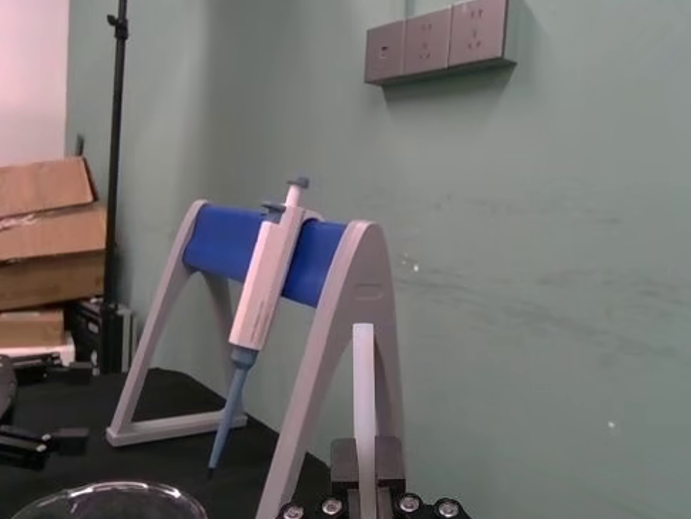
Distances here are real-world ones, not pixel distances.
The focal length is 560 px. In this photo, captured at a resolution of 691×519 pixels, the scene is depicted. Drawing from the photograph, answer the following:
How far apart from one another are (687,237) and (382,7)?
59.9 centimetres

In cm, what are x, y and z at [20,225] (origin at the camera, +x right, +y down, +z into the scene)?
(-97.7, -10.1, 165.3)

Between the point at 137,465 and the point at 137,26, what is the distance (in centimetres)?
160.2

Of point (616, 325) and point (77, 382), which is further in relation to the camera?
point (616, 325)

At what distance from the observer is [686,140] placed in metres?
0.590

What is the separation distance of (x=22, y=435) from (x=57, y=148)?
2.436 meters

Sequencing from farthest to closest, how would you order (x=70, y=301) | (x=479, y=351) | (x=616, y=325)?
(x=70, y=301) → (x=479, y=351) → (x=616, y=325)

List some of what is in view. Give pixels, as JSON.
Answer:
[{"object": "stirring rod", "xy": [365, 387]}]

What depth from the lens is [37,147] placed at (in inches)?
95.04

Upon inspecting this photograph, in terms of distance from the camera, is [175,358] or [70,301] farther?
[70,301]

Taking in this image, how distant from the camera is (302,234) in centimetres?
46.3

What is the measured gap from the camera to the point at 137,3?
1.767m

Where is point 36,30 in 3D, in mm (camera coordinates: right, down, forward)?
(-1327, -982, 2341)

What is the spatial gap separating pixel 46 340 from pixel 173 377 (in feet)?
3.406

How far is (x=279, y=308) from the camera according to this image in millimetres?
1150

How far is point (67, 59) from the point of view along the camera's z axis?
243.4cm

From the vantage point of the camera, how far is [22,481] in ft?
1.697

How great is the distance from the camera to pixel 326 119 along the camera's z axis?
1037 mm
